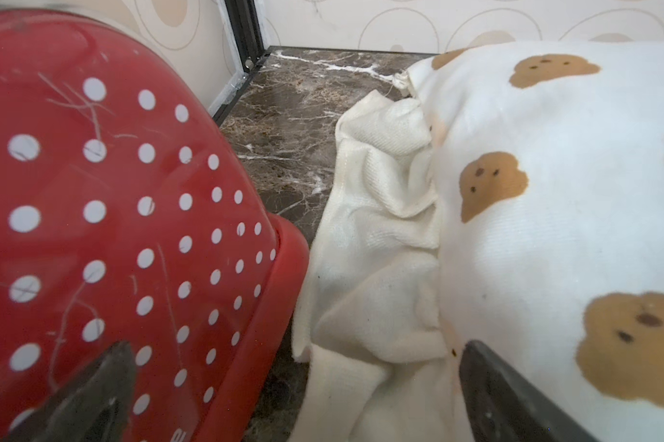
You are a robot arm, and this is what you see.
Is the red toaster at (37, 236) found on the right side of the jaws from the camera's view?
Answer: no
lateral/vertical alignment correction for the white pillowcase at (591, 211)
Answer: 4.4 inches to the right, then 0.8 inches up
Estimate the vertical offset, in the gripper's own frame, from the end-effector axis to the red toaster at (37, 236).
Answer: 1.4 inches up
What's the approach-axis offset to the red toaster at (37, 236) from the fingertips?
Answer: 0.3 inches
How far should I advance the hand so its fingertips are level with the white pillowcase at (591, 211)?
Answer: 1.7 inches
